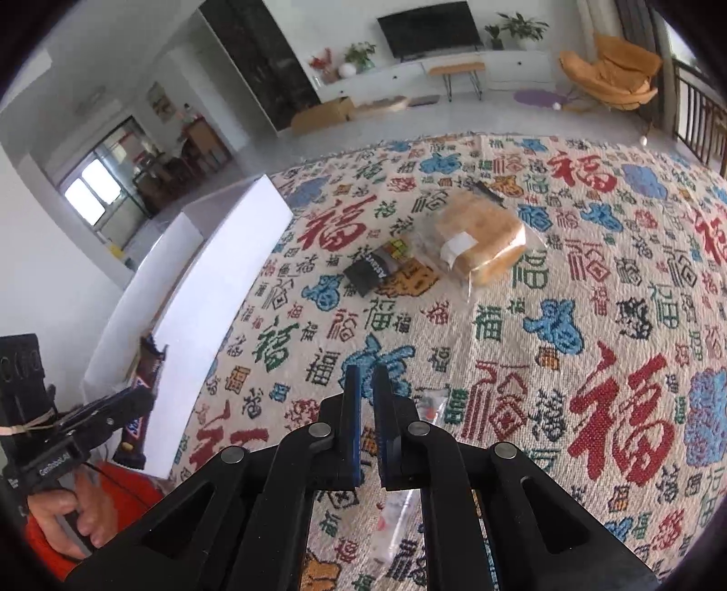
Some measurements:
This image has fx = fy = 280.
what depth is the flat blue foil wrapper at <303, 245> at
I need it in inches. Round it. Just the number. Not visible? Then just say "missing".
missing
Point to the bread bag, then give the depth in inches. Not visible? Then just say "missing".
<482, 241>, 9 inches
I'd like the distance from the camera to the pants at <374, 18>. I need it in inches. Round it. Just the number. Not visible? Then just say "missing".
missing
What distance is the white box at <218, 282> from the camera at (inches)? Round it. Just the number. Not visible? Then just say "missing".
14
camera to pixel <194, 325> distance pls
I need it in inches. Round it. Just the number.
13
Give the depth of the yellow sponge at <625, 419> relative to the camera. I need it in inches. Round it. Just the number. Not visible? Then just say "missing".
missing
what is distance of pixel <160, 342> to the camera
I need it in inches. Round it. Just the number.
11
depth of the dark packet at <370, 271>
I need it in inches. Round it. Just the number. Not visible? Then just say "missing".
12
